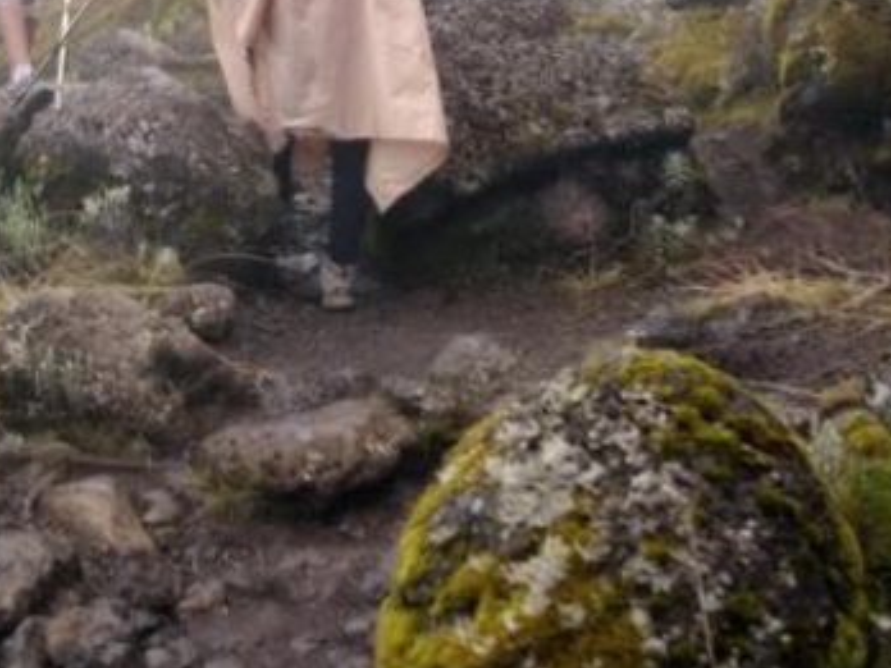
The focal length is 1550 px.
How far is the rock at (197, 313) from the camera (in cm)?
598.6
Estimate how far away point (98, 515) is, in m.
4.465
